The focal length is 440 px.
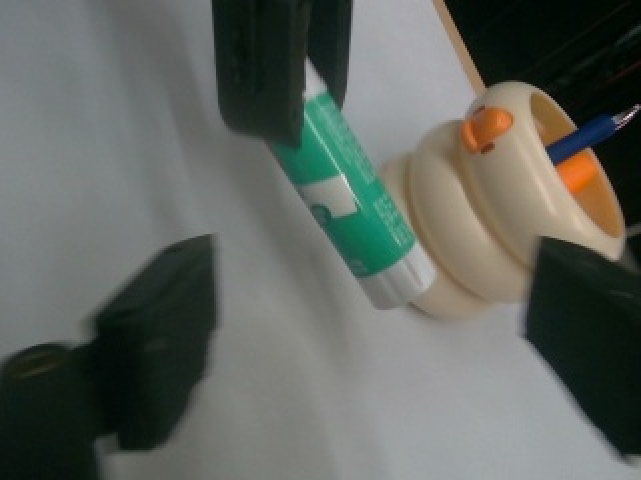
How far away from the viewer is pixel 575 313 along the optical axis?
0.075 metres

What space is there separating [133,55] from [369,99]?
163mm

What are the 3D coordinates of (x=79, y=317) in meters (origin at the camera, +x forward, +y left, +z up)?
(0.137, 0.076, -0.024)

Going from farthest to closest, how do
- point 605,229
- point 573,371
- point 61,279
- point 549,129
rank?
point 549,129 → point 605,229 → point 61,279 → point 573,371

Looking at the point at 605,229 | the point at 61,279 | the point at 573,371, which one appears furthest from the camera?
the point at 605,229

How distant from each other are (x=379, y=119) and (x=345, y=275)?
0.441 feet

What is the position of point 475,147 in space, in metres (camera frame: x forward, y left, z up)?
(0.184, -0.066, 0.040)

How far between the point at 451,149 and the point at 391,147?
9.7 centimetres

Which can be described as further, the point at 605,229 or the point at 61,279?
the point at 605,229

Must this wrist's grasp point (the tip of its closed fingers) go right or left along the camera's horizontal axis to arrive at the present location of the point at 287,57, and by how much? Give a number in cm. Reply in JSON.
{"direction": "left", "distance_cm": 1.9}

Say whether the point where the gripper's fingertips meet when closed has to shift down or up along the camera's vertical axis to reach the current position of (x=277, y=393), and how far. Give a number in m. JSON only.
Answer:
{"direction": "down", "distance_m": 0.053}

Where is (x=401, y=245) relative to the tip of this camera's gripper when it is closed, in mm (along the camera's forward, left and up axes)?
(27, -15, 5)

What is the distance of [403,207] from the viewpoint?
21.6 centimetres

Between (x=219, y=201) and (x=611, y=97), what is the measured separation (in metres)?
2.000

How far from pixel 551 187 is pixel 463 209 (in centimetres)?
3.6

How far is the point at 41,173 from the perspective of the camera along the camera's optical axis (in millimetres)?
148

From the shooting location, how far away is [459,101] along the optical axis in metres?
0.410

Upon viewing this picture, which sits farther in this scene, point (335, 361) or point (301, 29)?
point (335, 361)

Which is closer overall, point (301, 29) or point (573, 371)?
point (573, 371)

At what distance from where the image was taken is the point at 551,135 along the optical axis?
23.3 cm

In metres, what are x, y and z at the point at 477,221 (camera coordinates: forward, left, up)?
(0.190, -0.069, 0.008)

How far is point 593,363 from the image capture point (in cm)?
7.2

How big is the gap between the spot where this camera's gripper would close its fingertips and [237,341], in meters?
0.077

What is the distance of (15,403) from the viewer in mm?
52

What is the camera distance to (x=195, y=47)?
21.7 cm

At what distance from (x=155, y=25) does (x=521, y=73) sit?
142.2 cm

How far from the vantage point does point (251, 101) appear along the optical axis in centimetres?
11.8
